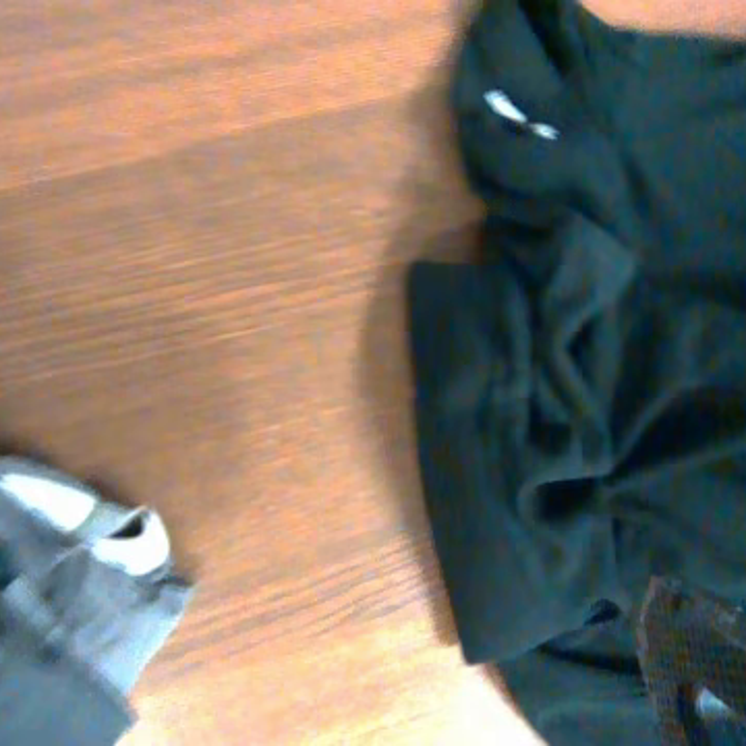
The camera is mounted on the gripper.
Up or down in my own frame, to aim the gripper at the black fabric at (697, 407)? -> down
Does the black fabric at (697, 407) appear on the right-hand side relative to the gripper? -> yes
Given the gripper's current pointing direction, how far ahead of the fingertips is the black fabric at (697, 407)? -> 0.262 meters
